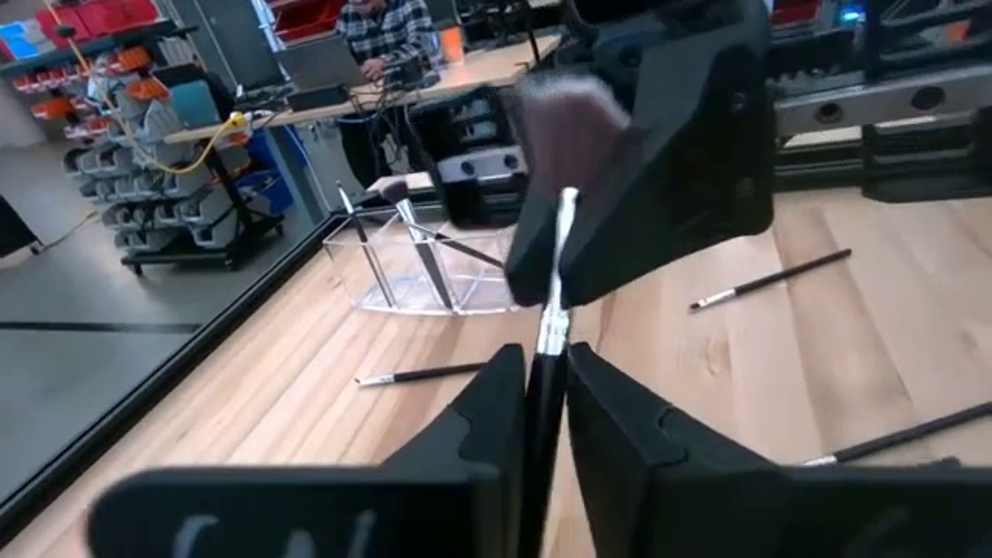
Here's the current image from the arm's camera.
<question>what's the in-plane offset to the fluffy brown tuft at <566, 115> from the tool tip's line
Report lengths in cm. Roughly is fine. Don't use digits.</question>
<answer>Right one centimetre, then up five centimetres.</answer>
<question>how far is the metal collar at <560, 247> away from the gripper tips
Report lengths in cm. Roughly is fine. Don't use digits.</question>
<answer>Three centimetres.</answer>
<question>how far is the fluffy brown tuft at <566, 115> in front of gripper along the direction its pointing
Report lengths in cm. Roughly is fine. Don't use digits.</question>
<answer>Five centimetres.</answer>
